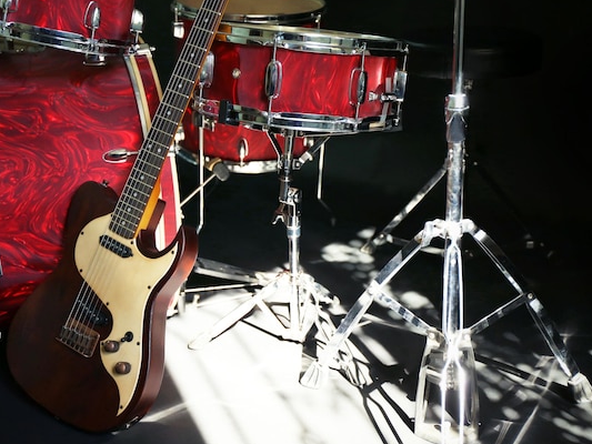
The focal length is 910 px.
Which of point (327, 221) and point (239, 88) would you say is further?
point (327, 221)

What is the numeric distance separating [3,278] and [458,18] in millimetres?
1317

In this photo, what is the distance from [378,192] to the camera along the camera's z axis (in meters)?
3.67

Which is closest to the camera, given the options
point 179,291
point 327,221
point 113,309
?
point 113,309

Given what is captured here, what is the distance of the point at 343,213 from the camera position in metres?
3.46

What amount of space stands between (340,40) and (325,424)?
0.92m

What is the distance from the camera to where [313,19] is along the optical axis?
2.64 metres

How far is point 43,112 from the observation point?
2.33m

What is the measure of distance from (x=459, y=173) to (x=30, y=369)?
1.15 metres

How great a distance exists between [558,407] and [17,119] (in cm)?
154

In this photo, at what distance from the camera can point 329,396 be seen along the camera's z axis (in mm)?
2296

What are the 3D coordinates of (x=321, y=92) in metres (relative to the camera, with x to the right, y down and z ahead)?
(0.06, -0.32, 2.22)

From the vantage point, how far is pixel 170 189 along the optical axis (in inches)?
98.2

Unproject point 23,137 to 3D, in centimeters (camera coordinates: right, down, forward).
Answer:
(-70, -22, 231)

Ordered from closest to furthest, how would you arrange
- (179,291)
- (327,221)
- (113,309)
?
(113,309)
(179,291)
(327,221)

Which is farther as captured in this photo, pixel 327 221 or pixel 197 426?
pixel 327 221

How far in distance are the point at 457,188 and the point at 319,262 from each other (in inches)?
42.3

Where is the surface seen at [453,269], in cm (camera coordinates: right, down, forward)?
(35, 11, 203)

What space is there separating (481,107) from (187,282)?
1.42 metres

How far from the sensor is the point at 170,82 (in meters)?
2.22

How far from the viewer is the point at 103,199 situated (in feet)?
7.54

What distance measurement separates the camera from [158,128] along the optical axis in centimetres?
224
